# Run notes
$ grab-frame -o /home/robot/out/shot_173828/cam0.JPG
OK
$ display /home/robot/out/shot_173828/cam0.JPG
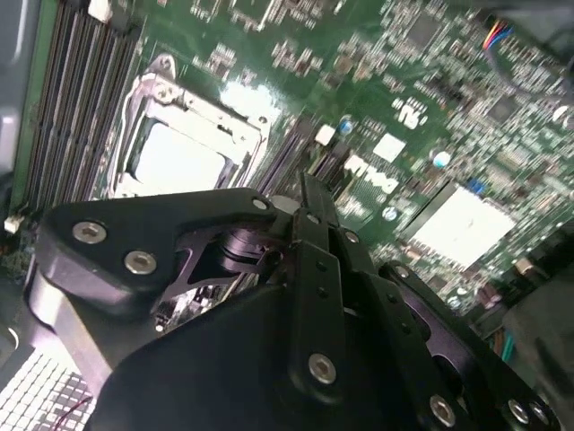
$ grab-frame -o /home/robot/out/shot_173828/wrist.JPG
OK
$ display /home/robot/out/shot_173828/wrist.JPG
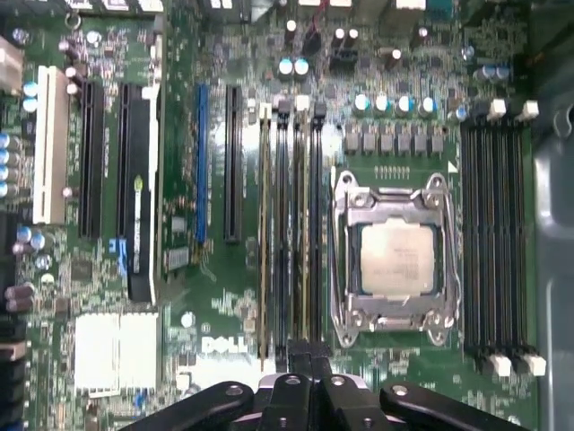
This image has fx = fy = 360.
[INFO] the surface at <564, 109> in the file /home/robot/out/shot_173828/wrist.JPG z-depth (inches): 7.9
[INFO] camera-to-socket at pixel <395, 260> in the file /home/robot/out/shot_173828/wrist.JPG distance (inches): 8.1
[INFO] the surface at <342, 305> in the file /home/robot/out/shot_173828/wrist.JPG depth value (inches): 8.2
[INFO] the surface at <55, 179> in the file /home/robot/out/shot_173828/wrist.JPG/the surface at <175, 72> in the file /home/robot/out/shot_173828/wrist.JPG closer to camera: surface at <175, 72> in the file /home/robot/out/shot_173828/wrist.JPG
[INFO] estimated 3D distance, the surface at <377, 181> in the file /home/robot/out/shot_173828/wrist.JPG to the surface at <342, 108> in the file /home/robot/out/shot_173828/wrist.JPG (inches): 2.0
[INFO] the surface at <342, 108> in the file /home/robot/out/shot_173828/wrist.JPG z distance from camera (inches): 8.5
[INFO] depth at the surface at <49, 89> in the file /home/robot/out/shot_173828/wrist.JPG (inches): 7.6
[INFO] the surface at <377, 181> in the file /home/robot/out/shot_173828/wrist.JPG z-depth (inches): 8.5
